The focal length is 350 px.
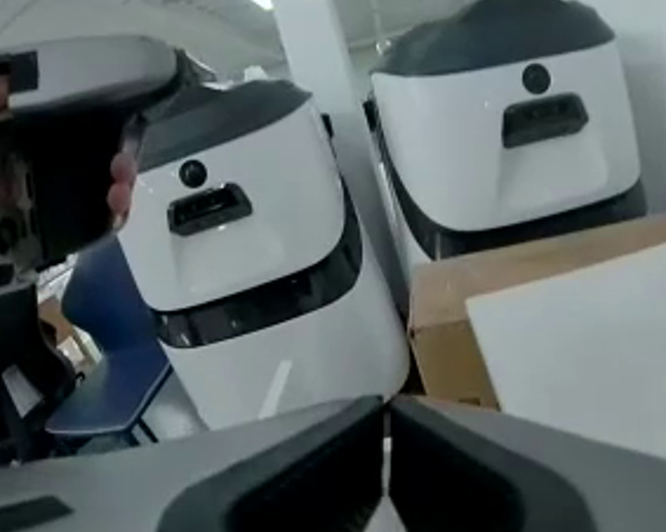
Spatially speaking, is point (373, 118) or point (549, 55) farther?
point (373, 118)

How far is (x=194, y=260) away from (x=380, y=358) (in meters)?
0.471

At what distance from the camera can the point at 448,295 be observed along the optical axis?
447 millimetres

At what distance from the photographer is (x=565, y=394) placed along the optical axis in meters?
0.181

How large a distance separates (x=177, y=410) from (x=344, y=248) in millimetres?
770

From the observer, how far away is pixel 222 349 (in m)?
0.774

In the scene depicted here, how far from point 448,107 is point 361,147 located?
74.9 cm

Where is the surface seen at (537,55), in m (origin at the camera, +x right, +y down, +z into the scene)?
(0.337, -0.349, 0.465)

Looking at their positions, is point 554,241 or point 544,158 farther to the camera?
point 544,158

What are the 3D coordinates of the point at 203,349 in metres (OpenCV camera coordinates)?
(-0.284, 0.185, 0.778)

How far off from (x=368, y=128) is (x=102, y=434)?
128.3 cm

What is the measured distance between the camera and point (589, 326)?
0.701 feet

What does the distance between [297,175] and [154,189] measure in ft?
0.929

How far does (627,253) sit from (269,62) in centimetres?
560.4

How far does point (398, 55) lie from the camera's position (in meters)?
0.578

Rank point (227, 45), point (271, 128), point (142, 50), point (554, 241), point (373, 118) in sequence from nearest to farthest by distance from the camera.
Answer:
point (142, 50), point (554, 241), point (271, 128), point (373, 118), point (227, 45)

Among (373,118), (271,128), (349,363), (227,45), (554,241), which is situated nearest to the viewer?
(554,241)

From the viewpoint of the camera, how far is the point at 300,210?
71.3 cm

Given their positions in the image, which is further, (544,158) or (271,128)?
(271,128)

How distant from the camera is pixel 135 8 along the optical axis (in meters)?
2.497

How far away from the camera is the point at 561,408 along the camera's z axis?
0.576 ft

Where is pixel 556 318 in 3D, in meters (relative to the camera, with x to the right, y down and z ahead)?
(0.164, 0.044, 0.234)

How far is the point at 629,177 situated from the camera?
524mm
